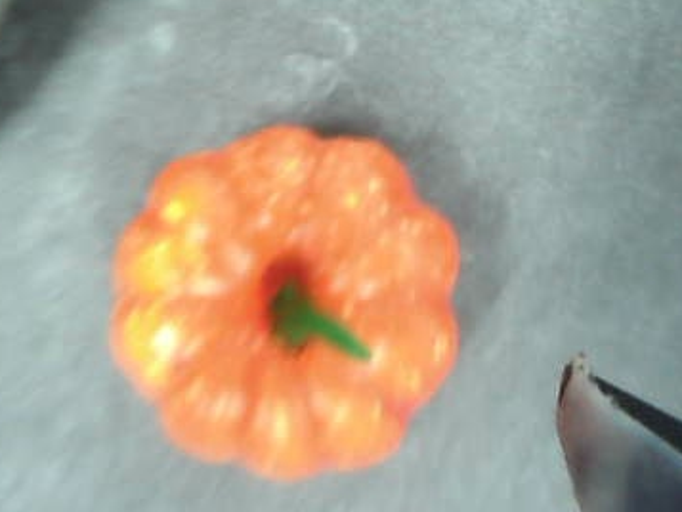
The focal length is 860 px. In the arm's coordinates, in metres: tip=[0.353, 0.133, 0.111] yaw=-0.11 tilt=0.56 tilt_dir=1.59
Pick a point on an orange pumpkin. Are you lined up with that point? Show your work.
Orange pumpkin: at (287, 329)
Going straight down, the gripper lands at: (277, 386)
Offset right in the picture ≈ 0.003 m
Offset up in the picture ≈ 0.012 m
Picture right, in the arm's axes = (cos(yaw), sin(yaw)) = (cos(-0.11), sin(-0.11)) = (0.994, -0.110)
Picture up, in the arm's axes = (-sin(yaw), cos(yaw)) = (0.110, 0.994)
Move = offset right × picture right + offset up × picture up = 0.003 × (0.994, -0.110) + 0.012 × (0.110, 0.994) = (0.004, 0.012) m
Goal = tip + move = (0.353, 0.133) + (0.004, 0.012) = (0.357, 0.145) m
Length of the move = √(0.004² + 0.012²) = 0.013 m
Lined up (within 0.02 m)? 0.013 < 0.02, so yes
